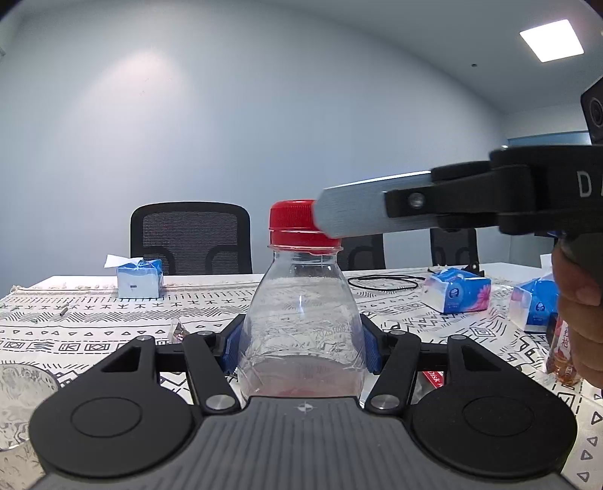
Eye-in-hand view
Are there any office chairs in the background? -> Yes, there are black mesh-backed chairs behind the table.
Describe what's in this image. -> A black gripper holds a clear plastic bottle with a red cap over a table with a black-and-white patterned cloth, while a second, hand-held gripper reaches in at the cap from the right.
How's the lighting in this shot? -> Bright, even indoor light
Compute the depth of point (277, 120) in camera coordinates. Report lengths in metres. Round it. Return JSON. -> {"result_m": 1.7}
How far from the camera would you say the patterned tablecloth at (94, 331) is in metres? Round it. Return JSON. -> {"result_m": 0.3}
I want the one farther from the camera, point (488, 52) or point (285, 384). Return JSON. -> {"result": "point (488, 52)"}
